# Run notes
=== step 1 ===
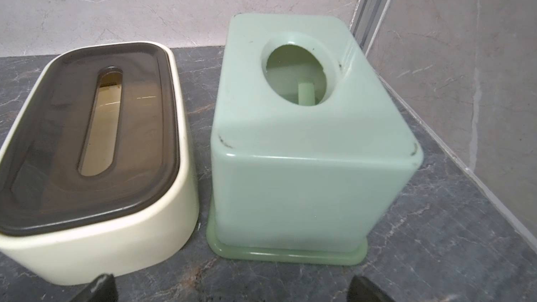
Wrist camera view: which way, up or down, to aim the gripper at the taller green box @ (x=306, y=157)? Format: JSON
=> {"estimate": "up"}
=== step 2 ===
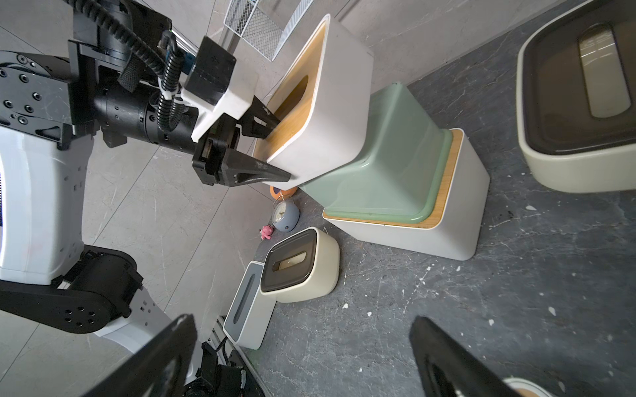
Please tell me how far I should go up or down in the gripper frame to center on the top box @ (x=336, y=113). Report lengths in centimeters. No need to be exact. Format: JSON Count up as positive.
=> {"up_cm": 6}
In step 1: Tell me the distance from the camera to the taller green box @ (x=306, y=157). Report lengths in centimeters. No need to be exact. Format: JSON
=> {"estimate_cm": 12}
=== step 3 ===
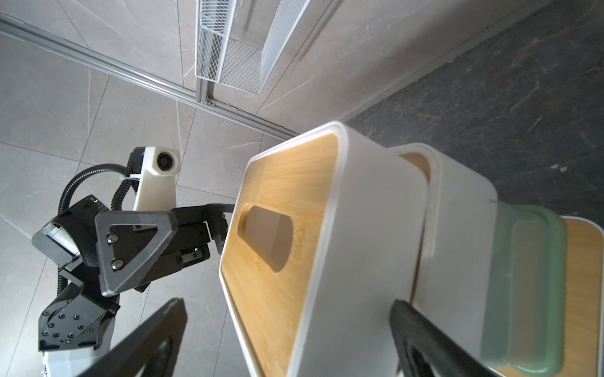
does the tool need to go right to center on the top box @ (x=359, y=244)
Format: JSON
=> {"estimate": true}
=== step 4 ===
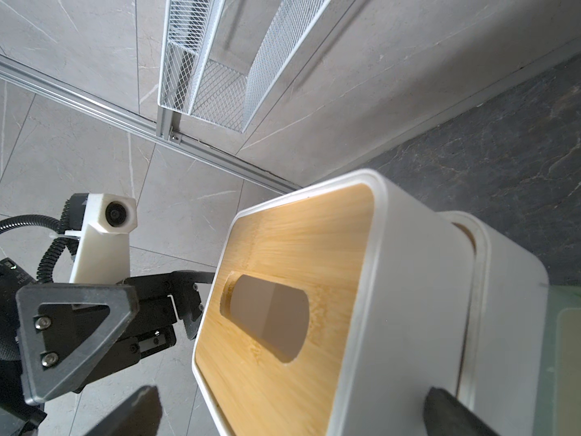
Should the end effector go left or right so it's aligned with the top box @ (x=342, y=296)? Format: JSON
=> {"estimate": "right"}
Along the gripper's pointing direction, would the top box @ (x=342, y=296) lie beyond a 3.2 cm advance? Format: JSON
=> {"estimate": false}
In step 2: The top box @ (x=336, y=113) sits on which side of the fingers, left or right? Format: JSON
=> {"estimate": "right"}
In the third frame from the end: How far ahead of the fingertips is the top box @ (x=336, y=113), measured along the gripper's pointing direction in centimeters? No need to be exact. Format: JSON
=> {"estimate_cm": 14}
